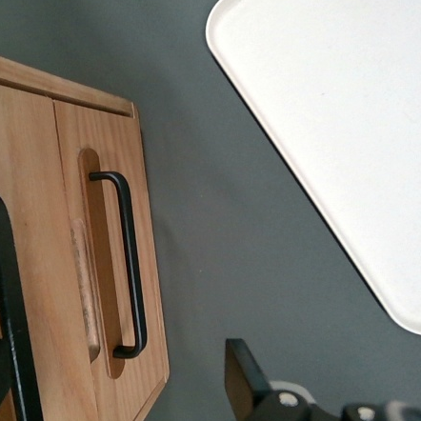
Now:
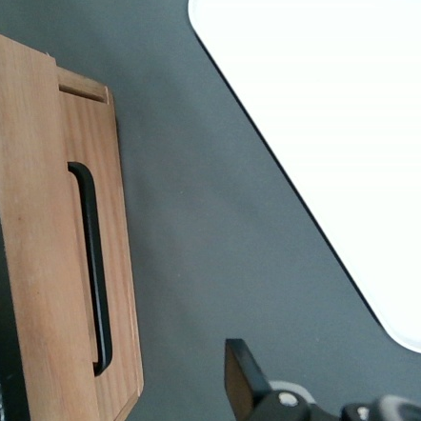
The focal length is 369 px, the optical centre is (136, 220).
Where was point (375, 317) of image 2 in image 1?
[381, 304]
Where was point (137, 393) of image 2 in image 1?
[164, 380]
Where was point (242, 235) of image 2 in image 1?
[258, 233]
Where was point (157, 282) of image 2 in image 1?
[181, 278]
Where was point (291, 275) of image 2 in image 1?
[303, 268]
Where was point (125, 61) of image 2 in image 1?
[148, 79]
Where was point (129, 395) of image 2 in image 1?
[157, 381]
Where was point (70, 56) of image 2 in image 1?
[99, 76]
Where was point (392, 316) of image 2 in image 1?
[396, 303]
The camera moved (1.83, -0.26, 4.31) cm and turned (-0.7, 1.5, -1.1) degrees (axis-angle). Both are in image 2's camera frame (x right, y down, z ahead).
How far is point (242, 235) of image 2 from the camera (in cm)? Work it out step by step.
Match in image 1: (258, 233)
Lens distortion: small
With the camera's turn undone = (258, 233) rotated by (0.7, -1.5, 1.1) degrees = (247, 231)
Disparity in x = 247 − 242 = 5 px, too small to triangulate
Depth ≈ 35.8 cm
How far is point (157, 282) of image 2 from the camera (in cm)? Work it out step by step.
Match in image 1: (181, 278)
Lens distortion: small
With the camera's turn undone = (181, 278) rotated by (0.7, -1.5, 1.1) degrees = (170, 274)
Disparity in x = 170 − 157 = 13 px
Pixels from centre = 170 − 136 = 34 px
Depth = (focal length × move right − pixels from centre × move ahead) ÷ disparity = (369 × 1.83 − 34 × 4.31) ÷ 13 = (675.27 − 146.54) ÷ 13 = 528.73 ÷ 13 = 40.7 cm
